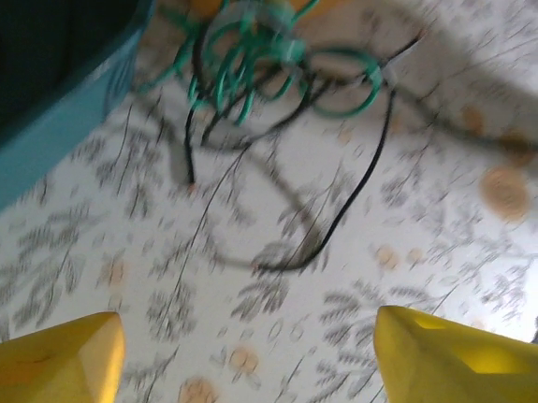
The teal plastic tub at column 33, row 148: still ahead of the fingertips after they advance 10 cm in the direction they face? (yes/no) No
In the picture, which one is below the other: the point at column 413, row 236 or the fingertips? In the picture, the fingertips are below the point at column 413, row 236.
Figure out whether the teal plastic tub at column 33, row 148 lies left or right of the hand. Hmm, left.
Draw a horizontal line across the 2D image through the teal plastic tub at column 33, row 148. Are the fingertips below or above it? In the 2D image, the fingertips are below the teal plastic tub at column 33, row 148.
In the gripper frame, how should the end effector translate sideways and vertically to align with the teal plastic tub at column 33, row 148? Move the gripper 8.0 cm left and 2.9 cm up.
